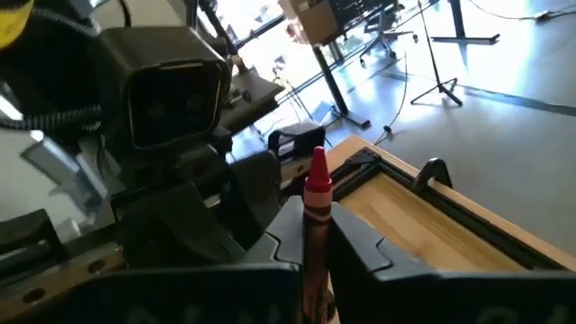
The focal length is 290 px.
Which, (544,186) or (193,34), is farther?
(544,186)

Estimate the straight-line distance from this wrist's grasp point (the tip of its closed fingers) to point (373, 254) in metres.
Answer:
0.043

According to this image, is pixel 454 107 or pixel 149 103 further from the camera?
pixel 454 107

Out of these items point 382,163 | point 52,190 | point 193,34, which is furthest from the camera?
point 52,190

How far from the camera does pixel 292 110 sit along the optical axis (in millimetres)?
3127

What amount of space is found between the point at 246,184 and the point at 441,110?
2.311 m

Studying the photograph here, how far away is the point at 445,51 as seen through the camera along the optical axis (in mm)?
2837

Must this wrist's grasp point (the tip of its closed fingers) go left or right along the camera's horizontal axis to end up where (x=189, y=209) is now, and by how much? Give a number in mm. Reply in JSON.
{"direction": "left", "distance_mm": 55}

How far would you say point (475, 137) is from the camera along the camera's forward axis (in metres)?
1.766

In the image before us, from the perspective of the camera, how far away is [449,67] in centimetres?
255.1

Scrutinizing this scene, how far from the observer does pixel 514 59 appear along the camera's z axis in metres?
2.187

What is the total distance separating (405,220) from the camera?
49.3cm

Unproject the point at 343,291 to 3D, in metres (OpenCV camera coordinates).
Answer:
(0.013, 0.033, 0.076)

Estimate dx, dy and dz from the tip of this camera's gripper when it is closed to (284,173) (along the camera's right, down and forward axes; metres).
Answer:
(-0.016, -0.011, 0.079)

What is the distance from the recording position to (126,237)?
11.5cm

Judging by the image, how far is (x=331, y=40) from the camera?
7.088 feet

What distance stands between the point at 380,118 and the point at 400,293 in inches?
99.34

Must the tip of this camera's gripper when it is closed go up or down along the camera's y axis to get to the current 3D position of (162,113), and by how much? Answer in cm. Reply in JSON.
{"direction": "up", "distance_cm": 4.1}

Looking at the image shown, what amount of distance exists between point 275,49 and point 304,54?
0.313 meters

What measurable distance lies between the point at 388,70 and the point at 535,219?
2205 millimetres

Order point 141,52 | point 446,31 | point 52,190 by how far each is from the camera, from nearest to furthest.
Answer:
1. point 141,52
2. point 52,190
3. point 446,31

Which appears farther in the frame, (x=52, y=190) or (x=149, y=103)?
(x=52, y=190)

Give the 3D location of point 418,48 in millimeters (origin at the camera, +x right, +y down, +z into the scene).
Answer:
(1357, -1233, 3140)

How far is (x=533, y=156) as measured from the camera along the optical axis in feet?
4.826

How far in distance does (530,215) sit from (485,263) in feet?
3.837

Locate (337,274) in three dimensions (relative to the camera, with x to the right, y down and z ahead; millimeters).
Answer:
(12, 31, 81)

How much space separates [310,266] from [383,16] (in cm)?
372.1
